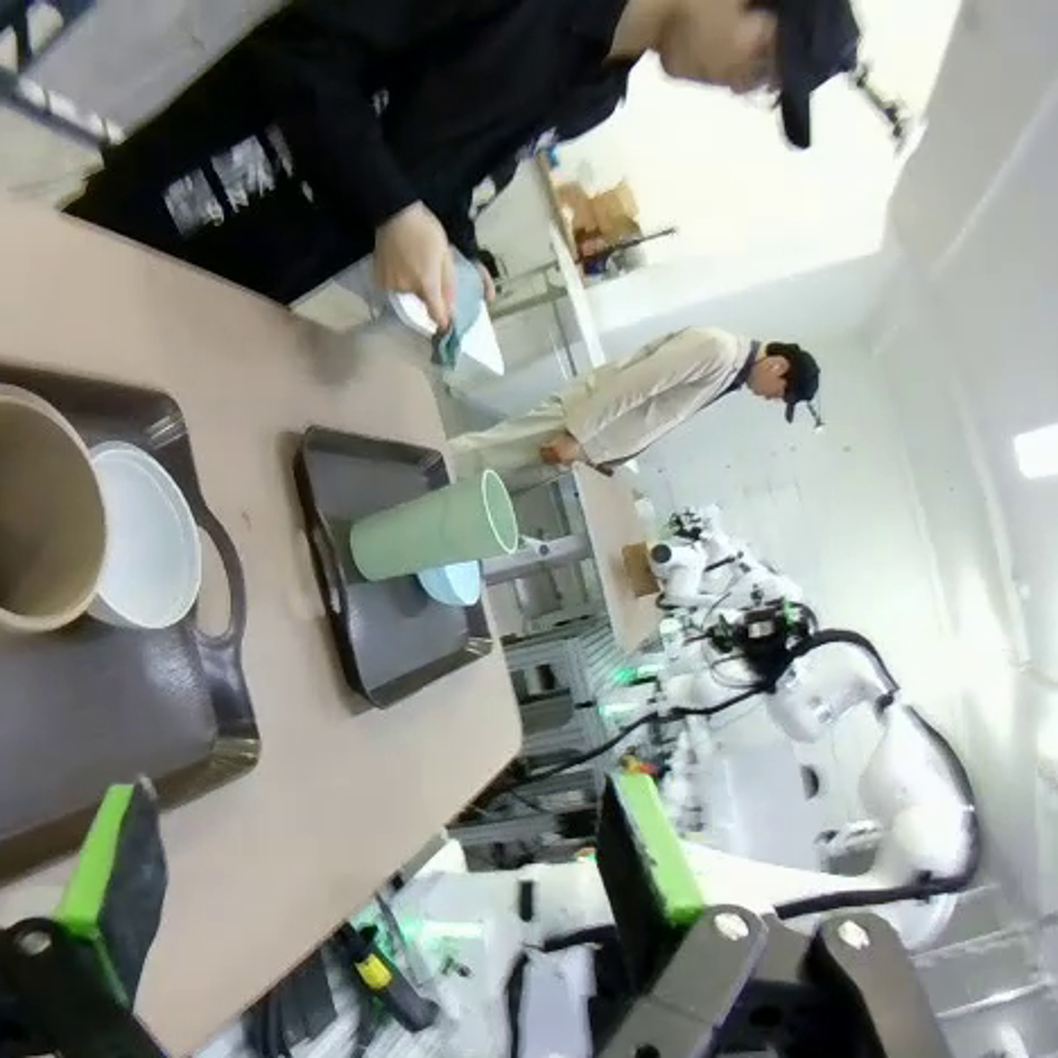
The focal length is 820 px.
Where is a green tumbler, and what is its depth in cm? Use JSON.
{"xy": [462, 521], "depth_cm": 78.1}
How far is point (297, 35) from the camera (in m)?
0.69
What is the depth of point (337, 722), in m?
0.74
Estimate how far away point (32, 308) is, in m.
0.49
